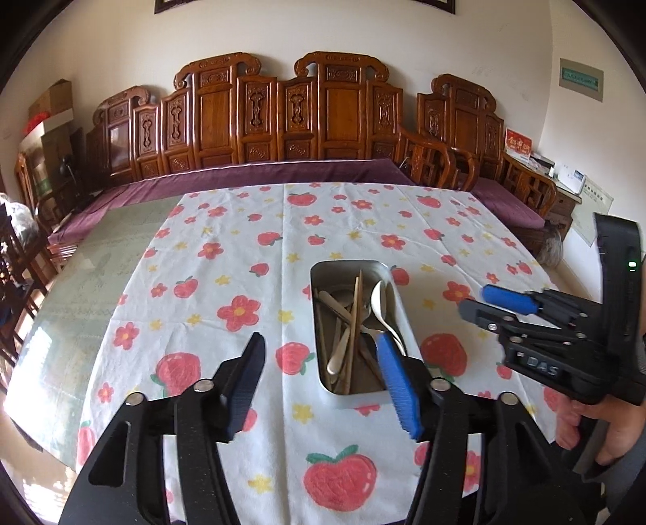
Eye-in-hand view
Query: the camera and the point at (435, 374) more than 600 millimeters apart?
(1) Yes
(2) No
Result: (2)
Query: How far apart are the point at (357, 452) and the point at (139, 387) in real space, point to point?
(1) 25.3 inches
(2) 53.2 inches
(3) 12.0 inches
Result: (3)
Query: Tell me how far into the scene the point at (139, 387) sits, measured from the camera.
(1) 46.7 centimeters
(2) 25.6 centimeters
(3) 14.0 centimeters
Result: (2)
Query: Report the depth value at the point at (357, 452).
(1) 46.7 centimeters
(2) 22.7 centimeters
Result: (2)
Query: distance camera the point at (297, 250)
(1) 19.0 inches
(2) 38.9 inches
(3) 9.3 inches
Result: (1)
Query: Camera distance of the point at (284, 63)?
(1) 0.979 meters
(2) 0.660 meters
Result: (1)
